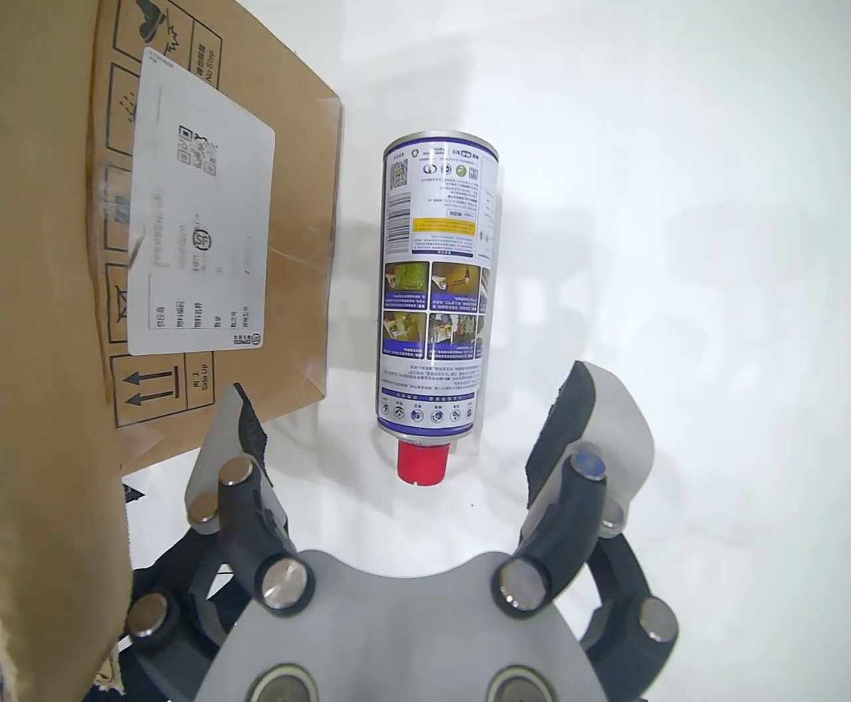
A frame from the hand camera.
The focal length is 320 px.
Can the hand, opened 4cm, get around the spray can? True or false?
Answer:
False.
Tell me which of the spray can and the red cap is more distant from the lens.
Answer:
The red cap.
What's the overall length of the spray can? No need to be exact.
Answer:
Roughly 20cm.
